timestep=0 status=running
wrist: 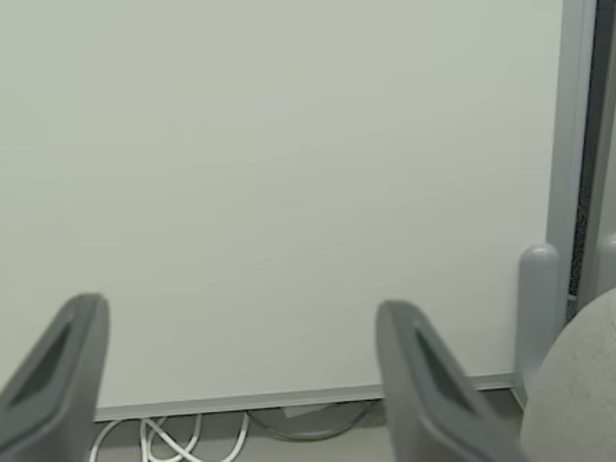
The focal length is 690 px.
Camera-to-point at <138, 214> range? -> 69.0 cm
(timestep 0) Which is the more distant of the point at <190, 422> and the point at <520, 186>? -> the point at <190, 422>
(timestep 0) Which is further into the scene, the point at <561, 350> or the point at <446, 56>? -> the point at <446, 56>
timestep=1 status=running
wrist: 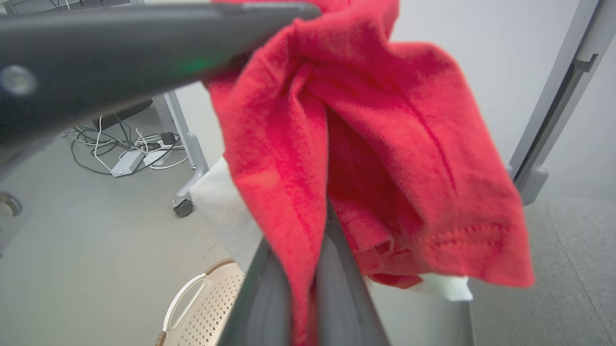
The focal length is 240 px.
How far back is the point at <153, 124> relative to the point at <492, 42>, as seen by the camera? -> 109.8 cm
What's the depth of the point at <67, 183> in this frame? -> 106.2 cm
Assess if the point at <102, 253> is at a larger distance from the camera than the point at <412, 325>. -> yes
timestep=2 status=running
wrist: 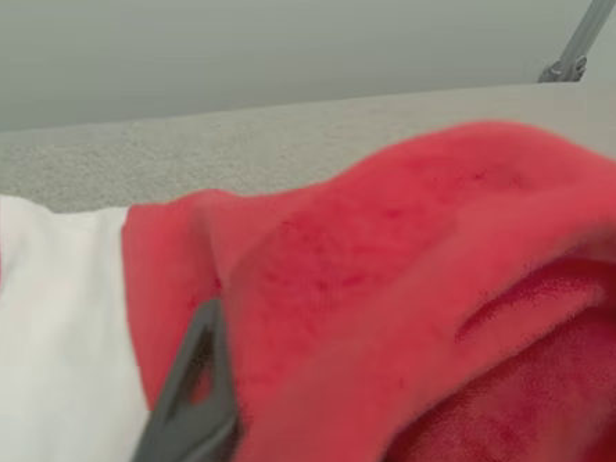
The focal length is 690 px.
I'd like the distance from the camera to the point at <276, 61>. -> 75.5 cm
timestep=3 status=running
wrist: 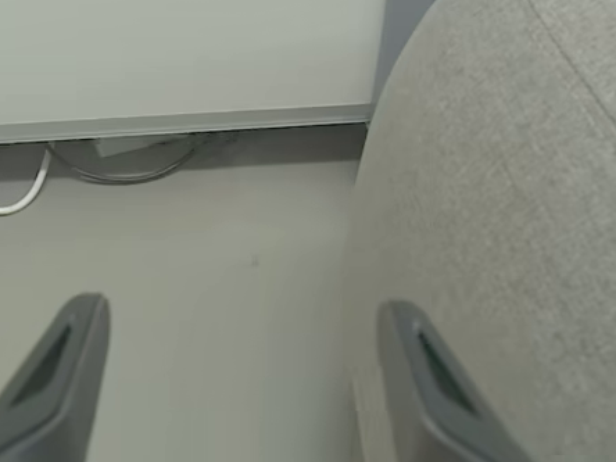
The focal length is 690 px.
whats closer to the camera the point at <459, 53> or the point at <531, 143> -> the point at <531, 143>
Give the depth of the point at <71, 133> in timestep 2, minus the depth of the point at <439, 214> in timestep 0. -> -38.5 cm
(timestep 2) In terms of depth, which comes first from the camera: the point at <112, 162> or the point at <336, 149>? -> the point at <112, 162>
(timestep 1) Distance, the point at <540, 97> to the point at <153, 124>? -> 186.0 cm
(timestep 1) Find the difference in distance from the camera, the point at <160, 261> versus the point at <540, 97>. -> 22.3 cm
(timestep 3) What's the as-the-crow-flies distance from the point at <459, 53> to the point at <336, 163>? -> 46.2 cm
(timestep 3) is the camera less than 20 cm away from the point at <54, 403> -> yes
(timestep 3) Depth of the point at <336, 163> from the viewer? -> 73.1 cm
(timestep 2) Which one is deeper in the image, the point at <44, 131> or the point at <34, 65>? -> the point at <34, 65>
